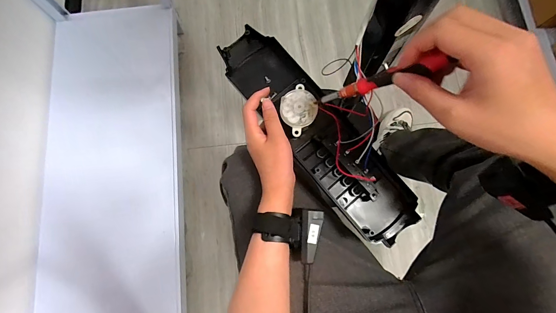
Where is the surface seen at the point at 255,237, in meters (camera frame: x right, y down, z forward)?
(-0.028, 0.100, 0.347)

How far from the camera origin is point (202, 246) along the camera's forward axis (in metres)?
0.922

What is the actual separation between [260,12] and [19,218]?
105.7 cm

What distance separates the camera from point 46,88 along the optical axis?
910mm

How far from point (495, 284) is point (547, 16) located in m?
0.982

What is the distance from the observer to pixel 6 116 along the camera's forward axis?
751 mm

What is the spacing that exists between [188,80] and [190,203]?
459 mm

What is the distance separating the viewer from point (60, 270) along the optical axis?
83.2 cm

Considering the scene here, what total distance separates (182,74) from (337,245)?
906 mm

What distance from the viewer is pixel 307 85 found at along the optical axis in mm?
403

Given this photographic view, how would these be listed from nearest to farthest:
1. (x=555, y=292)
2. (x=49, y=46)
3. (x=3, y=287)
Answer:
(x=555, y=292), (x=3, y=287), (x=49, y=46)

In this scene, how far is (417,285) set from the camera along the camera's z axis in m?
0.400

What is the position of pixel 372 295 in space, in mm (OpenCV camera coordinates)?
(129, 189, 382)

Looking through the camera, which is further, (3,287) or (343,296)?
(3,287)

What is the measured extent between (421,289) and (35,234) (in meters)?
0.963

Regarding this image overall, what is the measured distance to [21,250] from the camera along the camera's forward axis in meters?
0.742

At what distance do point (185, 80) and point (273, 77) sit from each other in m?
0.743

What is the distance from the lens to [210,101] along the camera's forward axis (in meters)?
1.020

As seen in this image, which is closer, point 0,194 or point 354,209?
point 354,209

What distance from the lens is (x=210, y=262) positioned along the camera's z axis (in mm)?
915

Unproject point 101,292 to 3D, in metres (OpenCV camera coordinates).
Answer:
(-0.477, 0.366, 0.757)

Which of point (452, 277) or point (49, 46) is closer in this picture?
point (452, 277)

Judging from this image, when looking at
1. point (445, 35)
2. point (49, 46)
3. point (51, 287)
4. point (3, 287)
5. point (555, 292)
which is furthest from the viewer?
point (49, 46)
